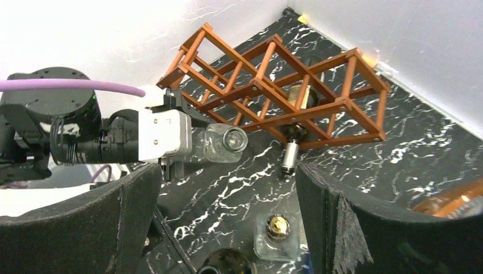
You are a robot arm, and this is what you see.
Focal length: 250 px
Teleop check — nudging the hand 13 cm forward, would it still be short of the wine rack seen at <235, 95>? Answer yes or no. Yes.
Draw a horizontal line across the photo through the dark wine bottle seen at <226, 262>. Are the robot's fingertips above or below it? Above.
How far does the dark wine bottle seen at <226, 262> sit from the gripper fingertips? Roughly 22.4 cm.
